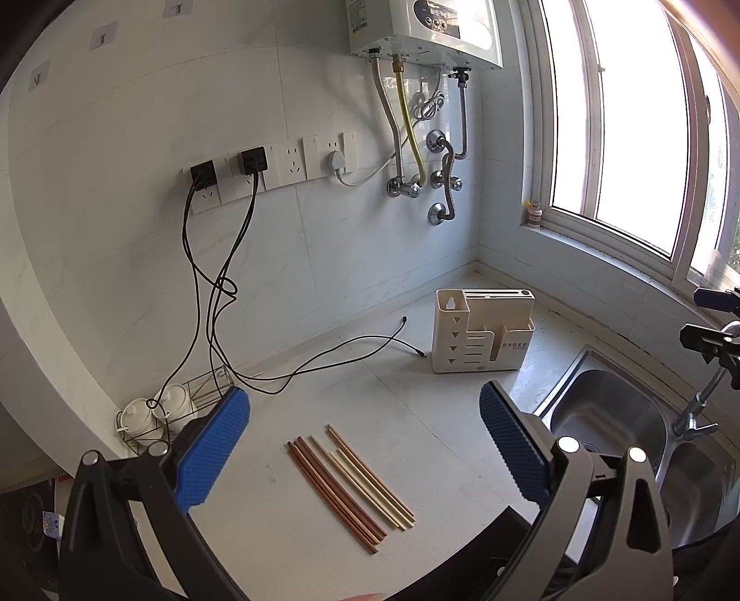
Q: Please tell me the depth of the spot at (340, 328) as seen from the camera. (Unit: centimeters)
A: 73.2
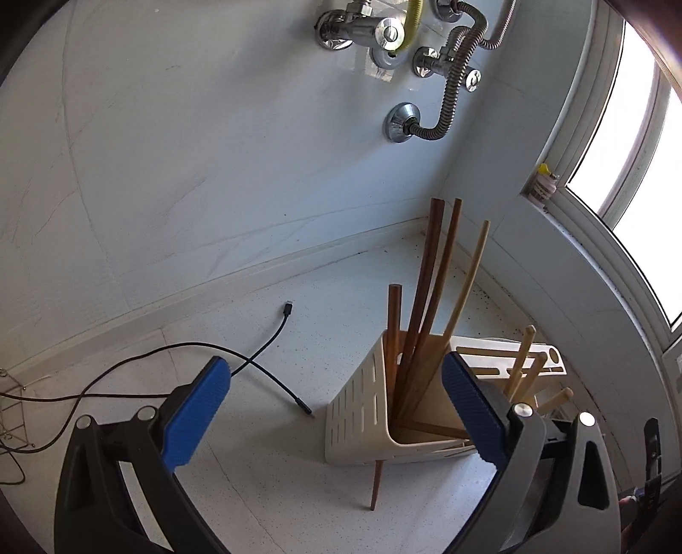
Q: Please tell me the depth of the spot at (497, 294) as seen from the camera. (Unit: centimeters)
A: 47.5
